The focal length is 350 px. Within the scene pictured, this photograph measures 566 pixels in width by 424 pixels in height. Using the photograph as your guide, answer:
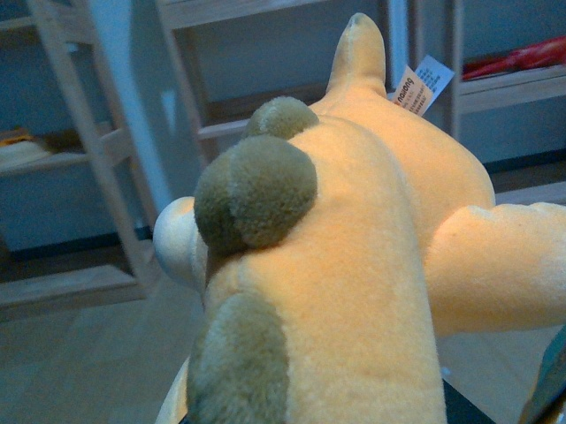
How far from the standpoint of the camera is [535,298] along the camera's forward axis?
10.7cm

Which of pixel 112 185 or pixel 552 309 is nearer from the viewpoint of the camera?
pixel 552 309

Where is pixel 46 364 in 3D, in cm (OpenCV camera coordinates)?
(-58.6, 36.9, 86.4)

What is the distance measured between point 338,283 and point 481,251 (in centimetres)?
6.9

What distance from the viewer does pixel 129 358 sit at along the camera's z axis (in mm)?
842

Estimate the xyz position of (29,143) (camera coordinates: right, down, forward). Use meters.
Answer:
(-0.685, -0.196, 0.943)

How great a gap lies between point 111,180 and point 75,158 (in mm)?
102

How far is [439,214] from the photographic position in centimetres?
11.5

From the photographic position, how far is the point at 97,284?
1048 millimetres

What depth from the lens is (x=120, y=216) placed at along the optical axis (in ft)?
3.184

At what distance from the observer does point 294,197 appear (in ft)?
0.211

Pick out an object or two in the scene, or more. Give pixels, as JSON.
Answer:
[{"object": "paper tag", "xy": [423, 83]}, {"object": "plush toy", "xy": [354, 266]}]

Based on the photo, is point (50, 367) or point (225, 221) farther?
point (50, 367)

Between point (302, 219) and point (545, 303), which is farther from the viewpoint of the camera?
point (545, 303)

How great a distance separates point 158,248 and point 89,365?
871mm

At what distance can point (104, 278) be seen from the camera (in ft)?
3.536

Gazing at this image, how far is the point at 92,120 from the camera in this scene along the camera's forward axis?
2.922 feet

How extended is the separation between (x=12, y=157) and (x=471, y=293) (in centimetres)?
114.0
